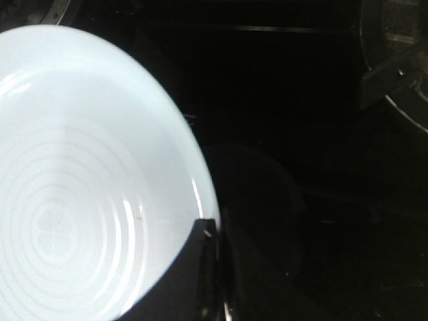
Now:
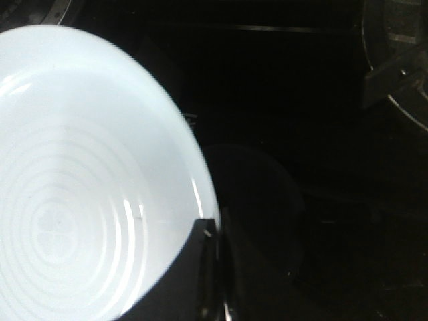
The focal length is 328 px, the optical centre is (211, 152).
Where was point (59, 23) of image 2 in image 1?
[58, 23]
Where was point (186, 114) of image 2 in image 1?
[185, 114]
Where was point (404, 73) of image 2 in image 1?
[401, 73]
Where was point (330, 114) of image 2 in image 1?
[328, 114]
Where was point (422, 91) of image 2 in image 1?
[420, 92]
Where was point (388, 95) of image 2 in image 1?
[386, 96]
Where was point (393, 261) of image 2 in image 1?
[391, 261]
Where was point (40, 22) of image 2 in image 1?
[39, 22]
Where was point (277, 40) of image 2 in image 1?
[275, 40]
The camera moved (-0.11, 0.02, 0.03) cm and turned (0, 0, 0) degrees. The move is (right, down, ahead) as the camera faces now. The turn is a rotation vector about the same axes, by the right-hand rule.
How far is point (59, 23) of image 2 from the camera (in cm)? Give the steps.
Same point in image 1: (58, 23)
Lens distortion: small
Without the rotation = (58, 23) rotated by (0, 0, 0) degrees = (58, 23)
Parallax in x = 58 − 59 = -1 px, too small to triangulate
Depth ≈ 32.2 cm
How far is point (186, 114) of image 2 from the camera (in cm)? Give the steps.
Same point in image 1: (185, 114)
Lens distortion: small
Without the rotation = (185, 114) rotated by (0, 0, 0) degrees = (185, 114)
Parallax in x = 185 − 186 = -1 px, too small to triangulate
Depth ≈ 26.2 cm
